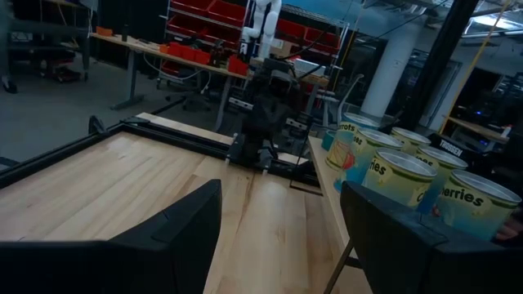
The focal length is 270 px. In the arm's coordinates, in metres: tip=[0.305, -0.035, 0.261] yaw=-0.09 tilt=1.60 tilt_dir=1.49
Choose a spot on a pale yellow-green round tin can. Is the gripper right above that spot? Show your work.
Pale yellow-green round tin can: pixel (482, 202)
Going straight down, the gripper lands: below the picture
Gap right in the picture ≈ 0.255 m
Gap up in the picture ≈ 0.165 m
Picture right, in the arm's axes = (cos(yaw), sin(yaw)) = (cos(-0.09), sin(-0.09)) = (0.996, -0.090)
Picture up, in the arm's axes = (-sin(yaw), cos(yaw)) = (0.090, 0.996)
Move = gap right × picture right + gap up × picture up = 0.255 × (0.996, -0.090) + 0.165 × (0.090, 0.996) = (0.269, 0.141) m
New position = tip + move = (0.305, -0.035) + (0.269, 0.141) = (0.574, 0.106) m
Length of the move = √(0.269² + 0.141²) = 0.304 m
Lined up (within 0.02 m)? 0.304 ≥ 0.02, so no
